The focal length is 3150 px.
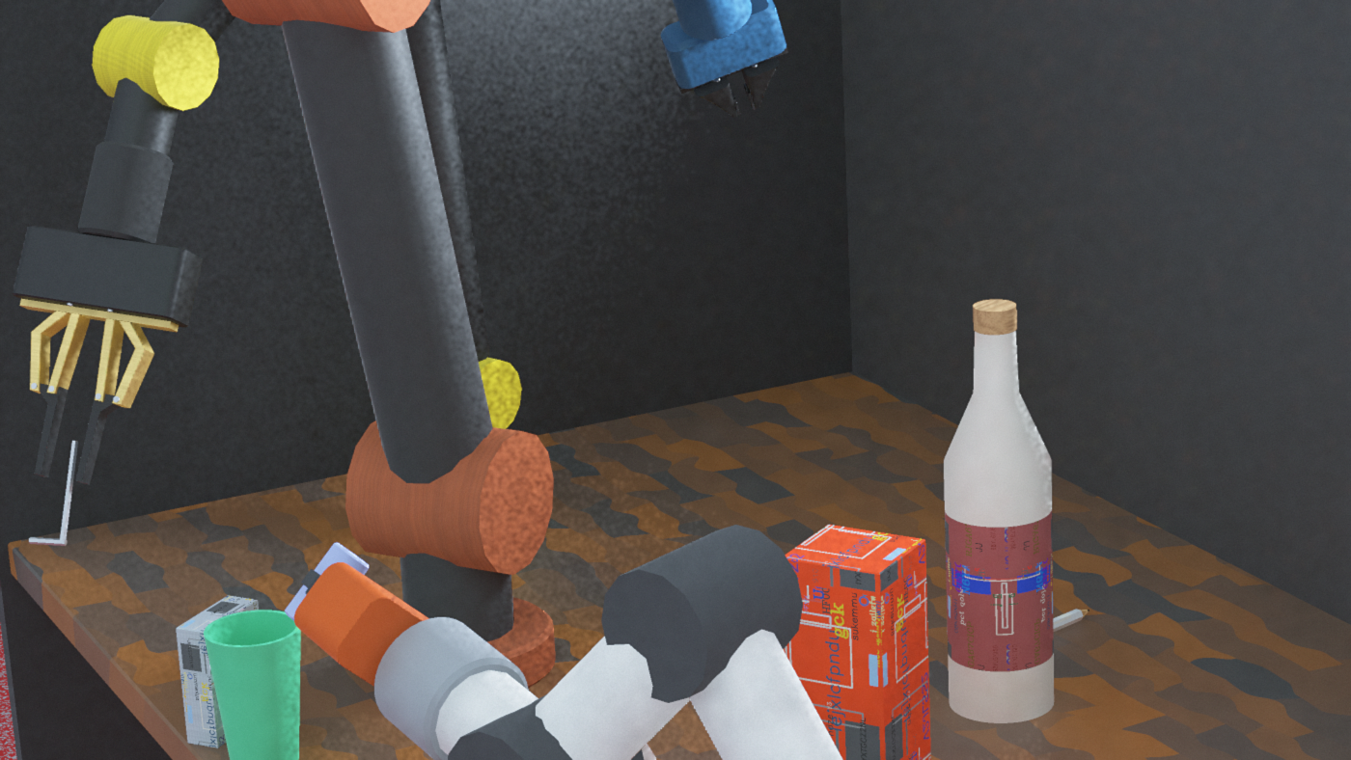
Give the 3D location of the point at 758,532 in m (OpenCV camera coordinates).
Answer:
(0.046, 0.085, 1.749)

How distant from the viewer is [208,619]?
227.0cm

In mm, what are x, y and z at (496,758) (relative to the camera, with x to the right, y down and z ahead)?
(-98, 208, 1728)

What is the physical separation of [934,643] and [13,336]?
0.836m

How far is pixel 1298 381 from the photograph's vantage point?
7.871 feet

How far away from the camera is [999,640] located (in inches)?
87.95

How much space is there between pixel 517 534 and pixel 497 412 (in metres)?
0.332

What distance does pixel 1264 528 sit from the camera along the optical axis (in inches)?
97.40

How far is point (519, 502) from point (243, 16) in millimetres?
424

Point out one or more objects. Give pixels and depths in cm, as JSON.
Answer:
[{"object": "bottle", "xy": [999, 540], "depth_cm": 221.0}]

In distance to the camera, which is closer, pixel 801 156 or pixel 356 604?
pixel 356 604

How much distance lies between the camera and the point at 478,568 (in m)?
2.317

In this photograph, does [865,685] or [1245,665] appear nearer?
[865,685]

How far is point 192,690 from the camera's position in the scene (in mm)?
2270

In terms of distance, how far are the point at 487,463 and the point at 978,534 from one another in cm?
36.0

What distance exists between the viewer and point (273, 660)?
2.192 meters

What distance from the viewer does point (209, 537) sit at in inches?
106.11

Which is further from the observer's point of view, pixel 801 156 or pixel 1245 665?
pixel 801 156
